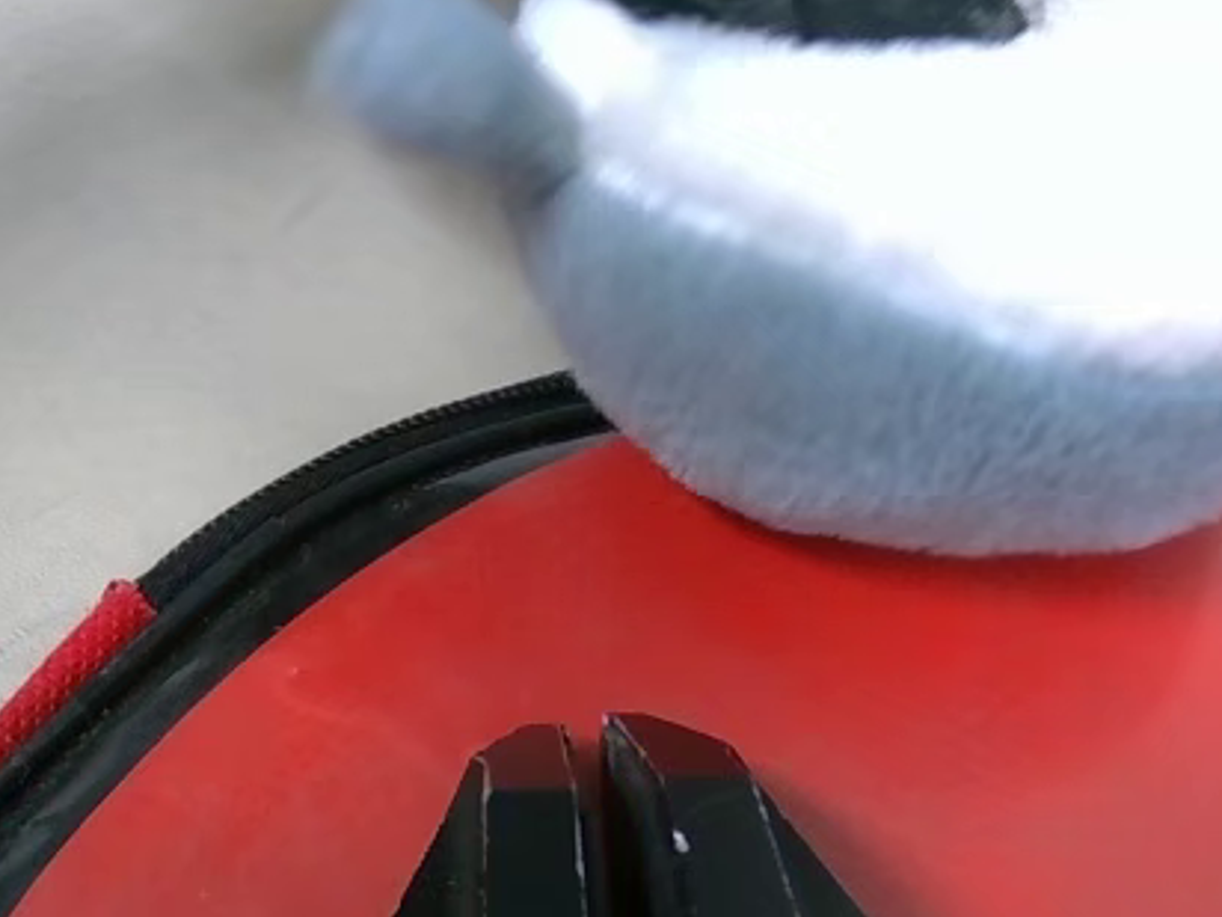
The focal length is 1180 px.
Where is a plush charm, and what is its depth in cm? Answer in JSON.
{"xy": [1036, 283], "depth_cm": 8.8}
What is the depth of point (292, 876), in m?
0.101
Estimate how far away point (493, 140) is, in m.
0.098
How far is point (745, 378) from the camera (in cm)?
10.1
